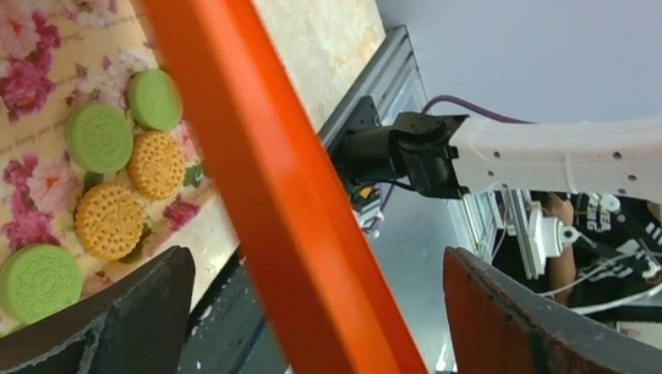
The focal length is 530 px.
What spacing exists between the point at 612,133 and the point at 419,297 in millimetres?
430

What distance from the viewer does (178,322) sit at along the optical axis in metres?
0.131

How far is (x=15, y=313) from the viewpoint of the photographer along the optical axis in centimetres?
27.1

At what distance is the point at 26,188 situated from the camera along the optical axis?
288 millimetres

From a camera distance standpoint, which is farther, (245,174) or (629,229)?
(629,229)

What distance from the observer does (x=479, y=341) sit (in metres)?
0.114

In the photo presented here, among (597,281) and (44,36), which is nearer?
(44,36)

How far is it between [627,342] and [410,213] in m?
0.716

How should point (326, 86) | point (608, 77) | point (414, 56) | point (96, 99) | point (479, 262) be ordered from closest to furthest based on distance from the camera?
point (479, 262)
point (96, 99)
point (326, 86)
point (608, 77)
point (414, 56)

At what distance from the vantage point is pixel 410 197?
0.801 metres

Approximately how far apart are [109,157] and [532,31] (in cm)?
66.2

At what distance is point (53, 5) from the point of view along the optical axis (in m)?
0.312

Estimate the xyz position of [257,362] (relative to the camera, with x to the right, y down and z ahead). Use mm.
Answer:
(-63, 151, 452)

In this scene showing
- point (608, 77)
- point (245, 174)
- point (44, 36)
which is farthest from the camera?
point (608, 77)

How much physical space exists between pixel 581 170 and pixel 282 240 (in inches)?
14.57

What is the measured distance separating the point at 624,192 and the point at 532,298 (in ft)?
1.298

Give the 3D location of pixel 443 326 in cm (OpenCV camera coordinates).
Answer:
(18.8, 23.5, 89.1)

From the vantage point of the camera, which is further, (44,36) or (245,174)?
(44,36)

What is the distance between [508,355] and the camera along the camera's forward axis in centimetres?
9.8

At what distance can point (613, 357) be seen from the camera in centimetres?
7.4

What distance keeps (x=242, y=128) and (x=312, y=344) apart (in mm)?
71

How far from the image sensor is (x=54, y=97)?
1.008 feet

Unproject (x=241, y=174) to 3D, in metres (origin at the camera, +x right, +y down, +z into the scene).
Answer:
(-0.029, -0.004, 0.168)
